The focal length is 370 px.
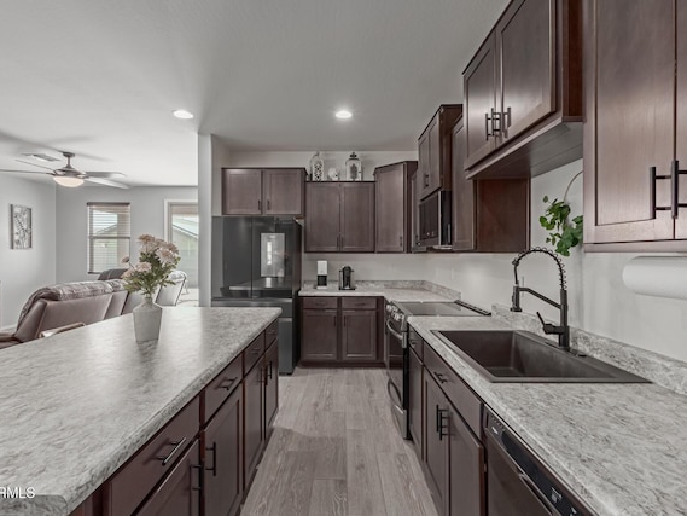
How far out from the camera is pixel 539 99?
1.29m

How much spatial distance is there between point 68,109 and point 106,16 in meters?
1.80

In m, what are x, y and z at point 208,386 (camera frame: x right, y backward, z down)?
(-0.48, -1.30, 0.46)

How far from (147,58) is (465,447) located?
2972 millimetres

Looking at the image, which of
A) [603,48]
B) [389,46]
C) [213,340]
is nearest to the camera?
[603,48]

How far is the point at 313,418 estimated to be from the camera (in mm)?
2956

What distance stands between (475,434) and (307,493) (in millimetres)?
1229

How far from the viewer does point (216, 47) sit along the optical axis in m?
2.39

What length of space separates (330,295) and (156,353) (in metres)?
2.84

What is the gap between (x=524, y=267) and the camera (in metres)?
2.32

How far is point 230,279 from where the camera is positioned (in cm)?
404

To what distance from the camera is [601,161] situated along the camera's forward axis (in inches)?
41.5

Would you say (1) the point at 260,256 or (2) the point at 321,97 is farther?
(1) the point at 260,256

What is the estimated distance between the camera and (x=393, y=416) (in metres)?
3.01

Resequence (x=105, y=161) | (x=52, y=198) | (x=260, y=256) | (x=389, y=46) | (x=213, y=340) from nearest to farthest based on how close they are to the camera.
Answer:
(x=213, y=340)
(x=389, y=46)
(x=260, y=256)
(x=105, y=161)
(x=52, y=198)

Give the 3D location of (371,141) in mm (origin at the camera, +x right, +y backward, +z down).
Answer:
(329, -4427, -1388)

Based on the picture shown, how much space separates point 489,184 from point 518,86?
81cm

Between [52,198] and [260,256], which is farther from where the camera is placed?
[52,198]

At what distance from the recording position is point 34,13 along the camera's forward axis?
2.03 meters

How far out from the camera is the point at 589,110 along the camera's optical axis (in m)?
1.12

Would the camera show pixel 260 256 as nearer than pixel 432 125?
No

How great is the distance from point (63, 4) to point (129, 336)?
1.83 m

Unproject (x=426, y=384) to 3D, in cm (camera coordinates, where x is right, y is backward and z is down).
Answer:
(45, -203, 70)
